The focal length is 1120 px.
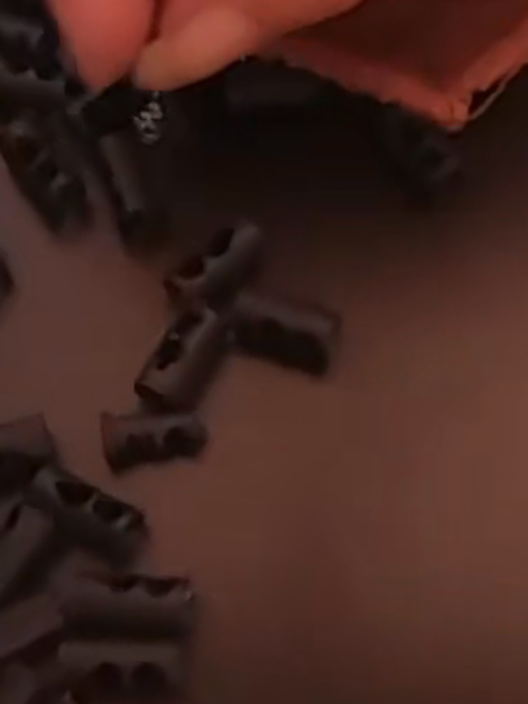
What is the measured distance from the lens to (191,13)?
0.183 metres

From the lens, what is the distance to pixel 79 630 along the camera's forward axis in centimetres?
17.1

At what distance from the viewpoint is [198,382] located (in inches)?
7.51

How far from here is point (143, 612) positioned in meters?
0.171

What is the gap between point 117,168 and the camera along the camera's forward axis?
20.5 centimetres

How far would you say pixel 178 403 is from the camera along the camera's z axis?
0.189 metres

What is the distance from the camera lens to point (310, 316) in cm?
19.4

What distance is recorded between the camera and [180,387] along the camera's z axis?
189 millimetres

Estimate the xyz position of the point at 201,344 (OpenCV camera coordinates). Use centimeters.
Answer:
(-1.1, -0.1, 19.1)

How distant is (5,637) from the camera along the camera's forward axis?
0.560 ft
